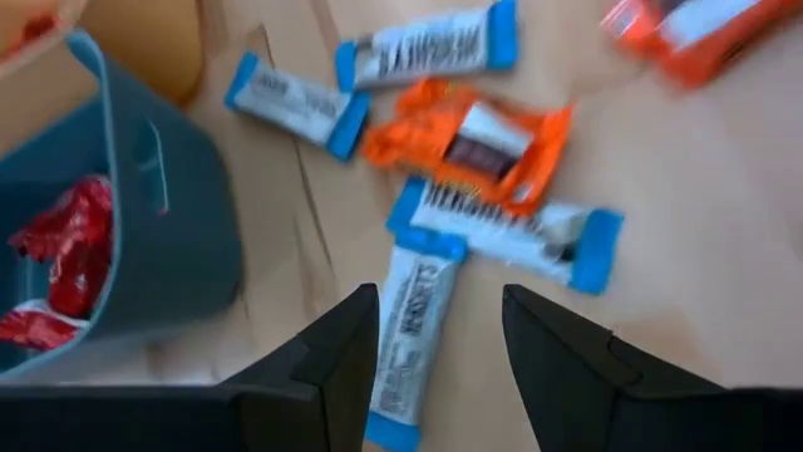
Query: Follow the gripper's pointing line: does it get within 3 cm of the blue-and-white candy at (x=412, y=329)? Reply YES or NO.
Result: NO
